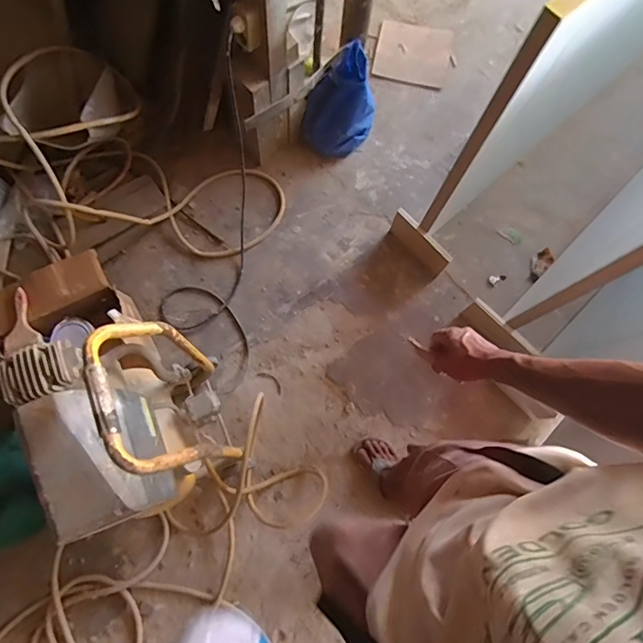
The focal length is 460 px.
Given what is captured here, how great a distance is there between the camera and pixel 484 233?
1526mm

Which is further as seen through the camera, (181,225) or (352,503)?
(181,225)

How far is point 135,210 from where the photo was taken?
141.4 cm

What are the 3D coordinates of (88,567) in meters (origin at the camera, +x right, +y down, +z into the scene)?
(-0.627, 0.664, 1.240)

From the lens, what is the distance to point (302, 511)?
1302 millimetres

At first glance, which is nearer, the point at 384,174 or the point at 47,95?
the point at 47,95

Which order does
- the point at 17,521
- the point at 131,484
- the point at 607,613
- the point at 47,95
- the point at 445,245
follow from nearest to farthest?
the point at 607,613, the point at 131,484, the point at 17,521, the point at 47,95, the point at 445,245

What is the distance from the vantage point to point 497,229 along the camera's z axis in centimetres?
157.1

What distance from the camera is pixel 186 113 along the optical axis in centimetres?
153.6

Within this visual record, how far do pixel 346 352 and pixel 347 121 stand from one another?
0.74 m

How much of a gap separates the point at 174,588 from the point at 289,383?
636mm

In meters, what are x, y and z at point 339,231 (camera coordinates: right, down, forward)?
(0.059, -0.299, 1.519)

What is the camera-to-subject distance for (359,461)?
53.11 inches

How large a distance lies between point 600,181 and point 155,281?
1.62 metres

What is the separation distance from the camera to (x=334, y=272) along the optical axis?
1479 millimetres

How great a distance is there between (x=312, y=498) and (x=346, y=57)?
1311 mm

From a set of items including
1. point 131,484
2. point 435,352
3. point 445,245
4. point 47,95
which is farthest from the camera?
point 445,245

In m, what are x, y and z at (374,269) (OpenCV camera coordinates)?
(0.171, -0.167, 1.478)

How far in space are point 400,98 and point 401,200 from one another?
398mm

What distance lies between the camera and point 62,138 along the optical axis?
3.862 ft

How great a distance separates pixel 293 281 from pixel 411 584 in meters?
1.05

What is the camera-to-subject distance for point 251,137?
1496 millimetres
